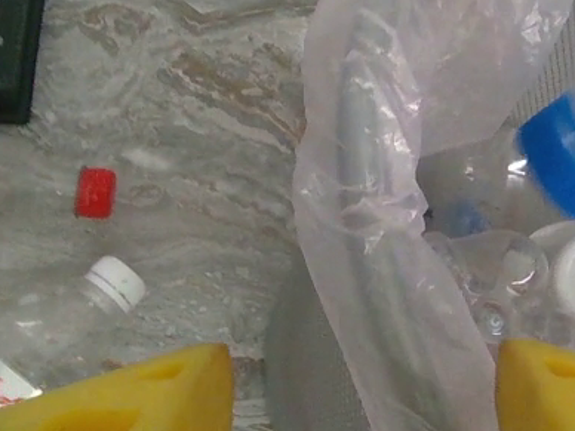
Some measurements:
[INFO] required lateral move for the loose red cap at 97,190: left
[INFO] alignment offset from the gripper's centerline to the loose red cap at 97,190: 15.4cm to the left, then 9.3cm down
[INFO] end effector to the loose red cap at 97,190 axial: 22.6cm
